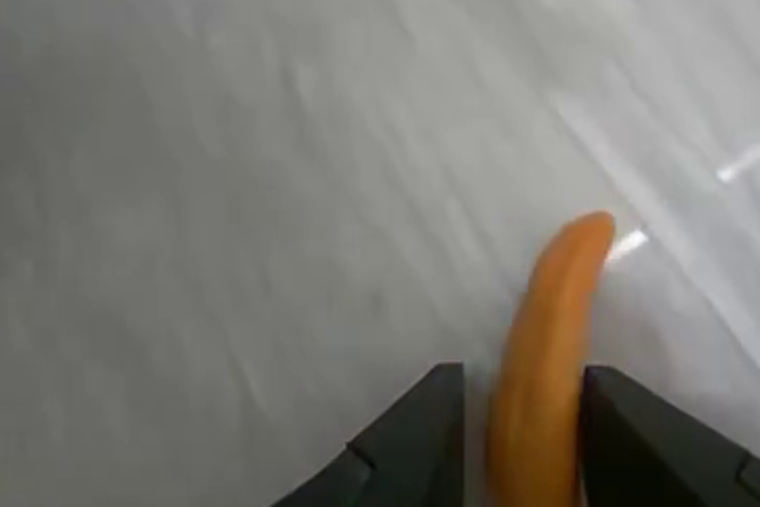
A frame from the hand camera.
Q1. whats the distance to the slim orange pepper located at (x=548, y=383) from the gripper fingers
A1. approx 1.1 cm

